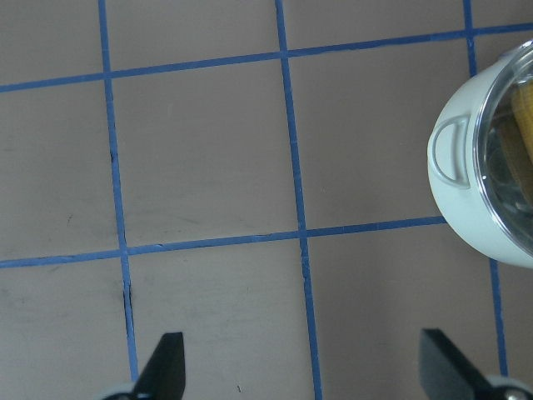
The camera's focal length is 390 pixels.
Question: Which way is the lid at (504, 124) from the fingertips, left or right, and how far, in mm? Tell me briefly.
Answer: Maybe 255 mm to the right.

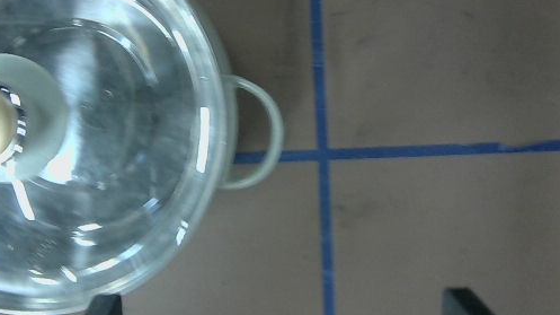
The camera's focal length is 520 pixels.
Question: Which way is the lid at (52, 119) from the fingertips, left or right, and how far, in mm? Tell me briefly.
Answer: Maybe 129 mm to the left.

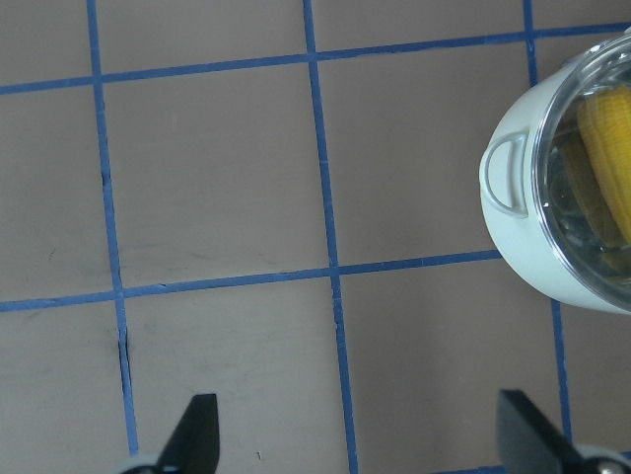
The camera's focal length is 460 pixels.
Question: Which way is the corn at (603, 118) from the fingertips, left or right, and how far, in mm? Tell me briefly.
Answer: Maybe 248 mm to the right.

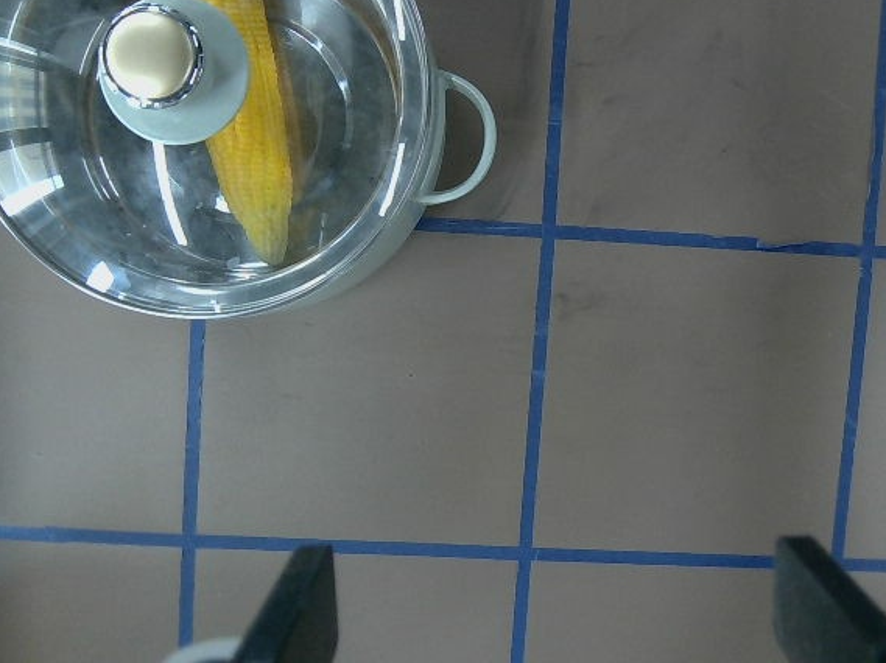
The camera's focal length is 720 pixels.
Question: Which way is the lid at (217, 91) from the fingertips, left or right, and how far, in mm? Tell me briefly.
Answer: Maybe 140 mm to the left.

